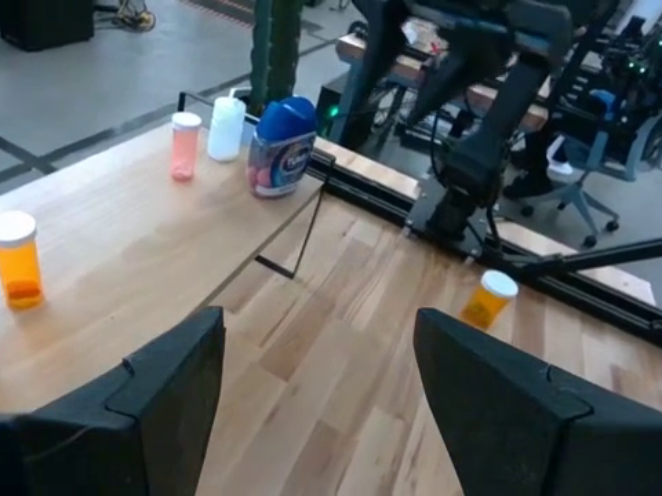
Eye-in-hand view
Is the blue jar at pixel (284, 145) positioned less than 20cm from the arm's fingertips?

no

